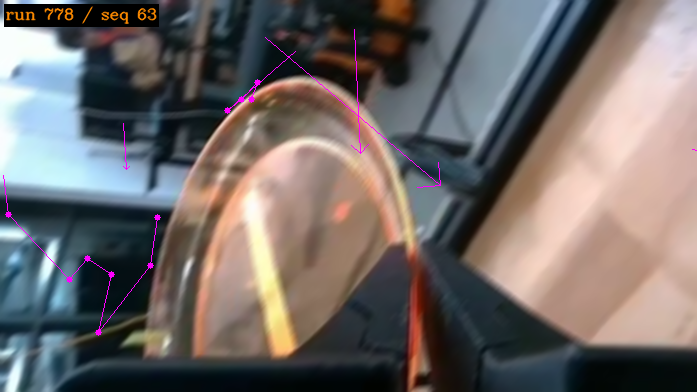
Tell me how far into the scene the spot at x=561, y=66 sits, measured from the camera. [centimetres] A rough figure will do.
about 23 cm

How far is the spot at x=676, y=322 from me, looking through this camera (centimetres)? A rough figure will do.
about 18 cm

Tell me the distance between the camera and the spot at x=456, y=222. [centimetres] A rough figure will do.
about 29 cm

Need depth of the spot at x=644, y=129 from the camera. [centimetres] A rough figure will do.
about 20 cm

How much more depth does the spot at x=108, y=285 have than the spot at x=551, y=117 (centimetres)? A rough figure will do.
about 405 cm

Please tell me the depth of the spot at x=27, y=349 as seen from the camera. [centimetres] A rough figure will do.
about 370 cm

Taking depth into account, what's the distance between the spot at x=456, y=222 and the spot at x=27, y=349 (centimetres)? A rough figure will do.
about 446 cm

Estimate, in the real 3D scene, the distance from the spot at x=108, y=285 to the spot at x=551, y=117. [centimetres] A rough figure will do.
about 476 cm

